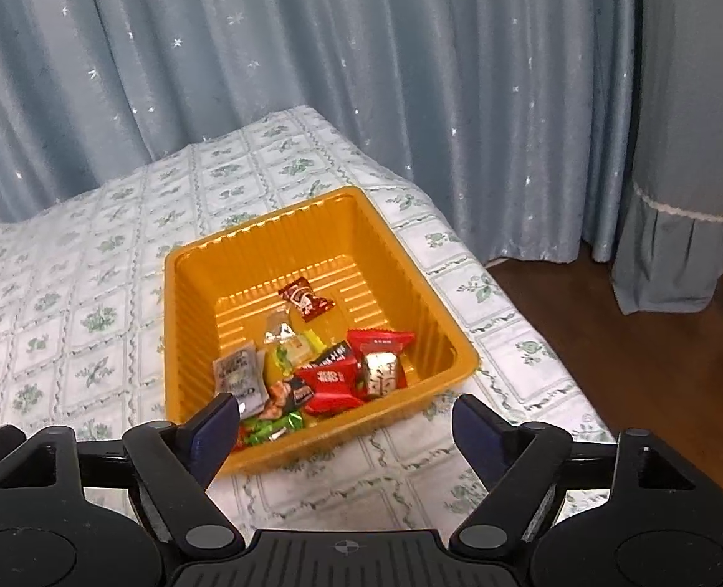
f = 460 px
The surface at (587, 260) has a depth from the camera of 1.53 metres.
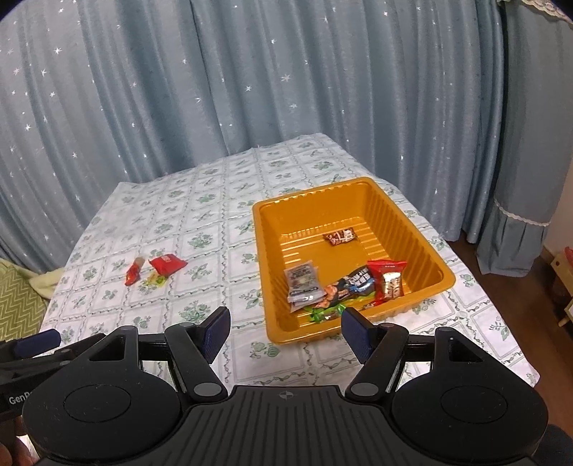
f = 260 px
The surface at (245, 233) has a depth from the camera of 0.51 metres.
